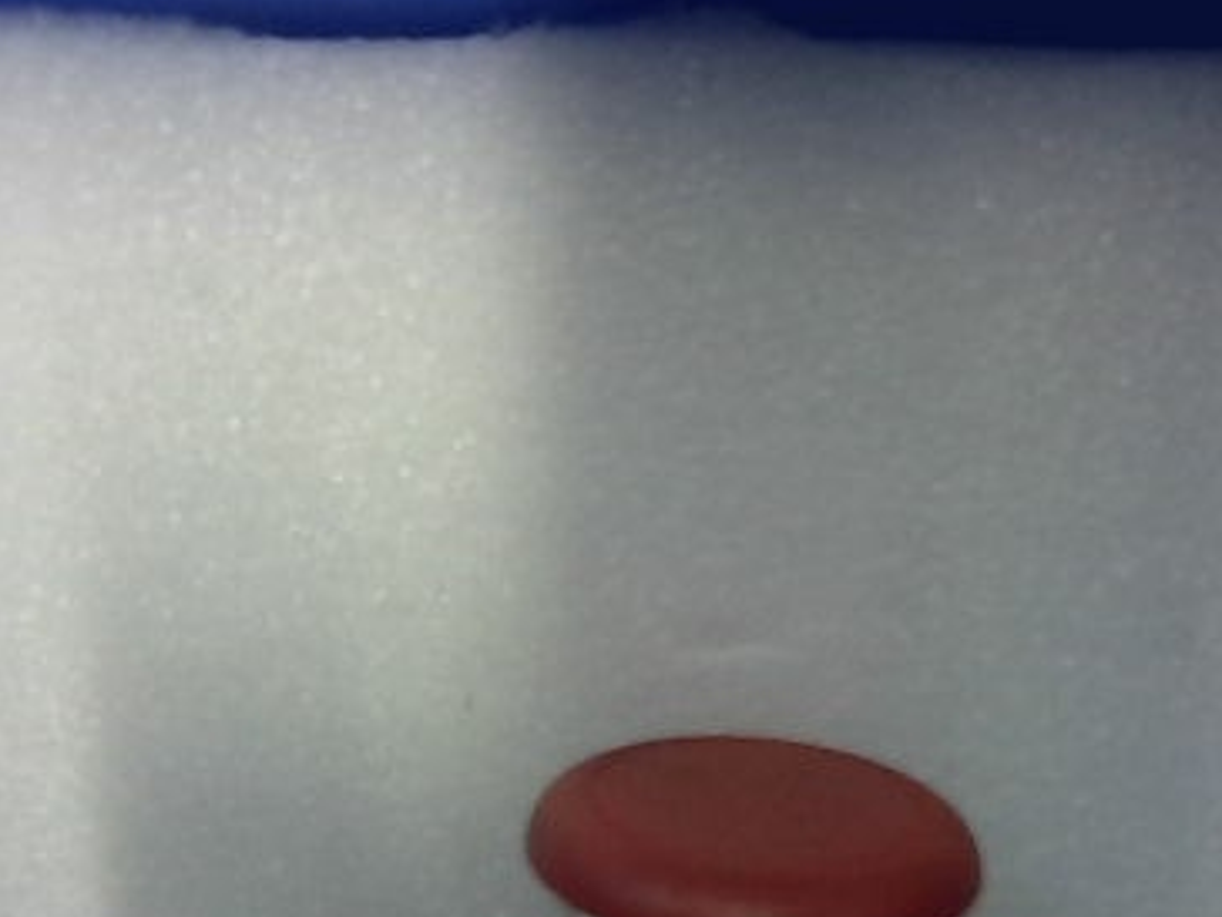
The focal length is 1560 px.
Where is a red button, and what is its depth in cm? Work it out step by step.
Location: (740, 858)
Opposite edges: (531, 852), (977, 870)
Apparent size = √((977 - 531)² + (870 - 852)²) = 446 px
True size ≈ 3.7 cm
Depth = focal length × true size / apparent size = 1560 × 3.7 / 446 = 12.9 cm
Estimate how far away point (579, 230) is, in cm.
14.2
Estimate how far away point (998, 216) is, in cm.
14.2
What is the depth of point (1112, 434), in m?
0.15
